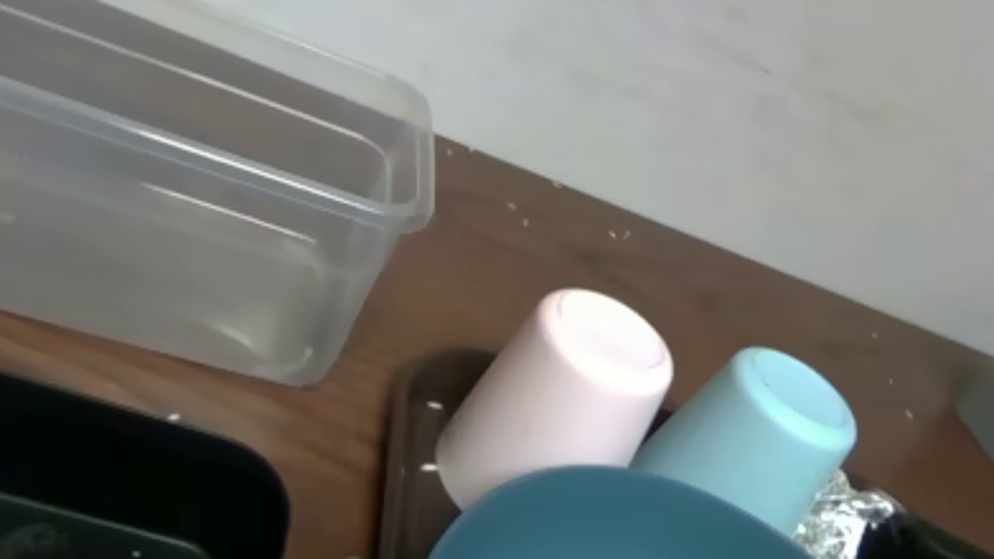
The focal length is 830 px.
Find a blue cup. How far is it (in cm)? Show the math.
Pixel: (756, 443)
Opposite edges: (696, 399), (822, 483)
Apparent size = √((822 - 696)² + (483 - 399)²) = 151 px
Real size ≈ 5.8 cm
Depth = focal length × real size / apparent size = 830 × 5.8 / 151 = 31.9 cm
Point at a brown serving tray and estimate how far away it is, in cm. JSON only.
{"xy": [441, 379], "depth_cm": 38.0}
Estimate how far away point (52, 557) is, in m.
0.089
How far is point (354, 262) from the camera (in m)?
0.304
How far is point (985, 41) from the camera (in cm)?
58.3
